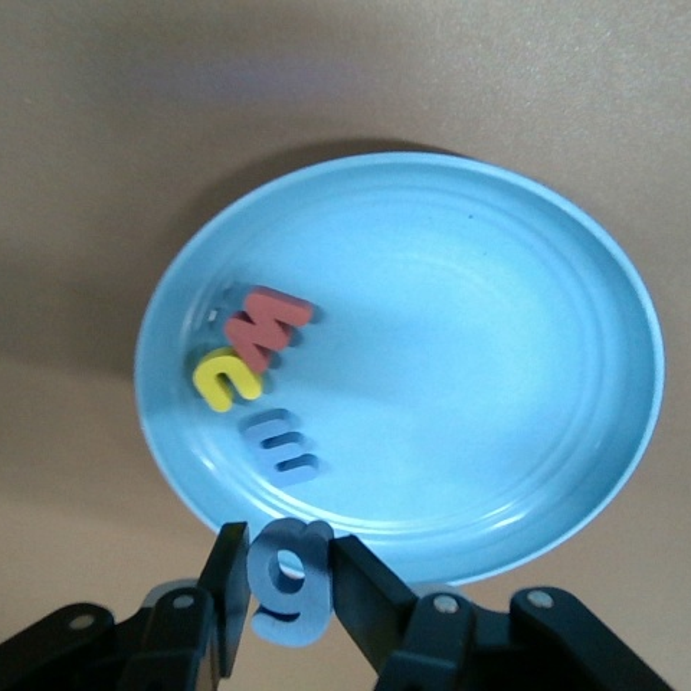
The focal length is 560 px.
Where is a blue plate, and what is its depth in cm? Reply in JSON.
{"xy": [468, 387], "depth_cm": 22.7}
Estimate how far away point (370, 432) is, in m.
0.24
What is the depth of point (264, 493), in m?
0.25
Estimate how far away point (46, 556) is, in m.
0.30
